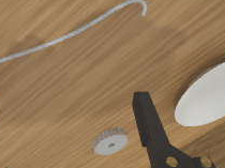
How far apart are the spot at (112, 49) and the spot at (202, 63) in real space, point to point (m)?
0.149 metres
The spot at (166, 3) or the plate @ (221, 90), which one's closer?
The spot at (166, 3)
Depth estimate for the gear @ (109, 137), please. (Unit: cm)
36.0 centimetres
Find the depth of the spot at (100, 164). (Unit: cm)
44.7 centimetres
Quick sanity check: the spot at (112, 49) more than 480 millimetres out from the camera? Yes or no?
No
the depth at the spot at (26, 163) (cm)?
35.3 centimetres
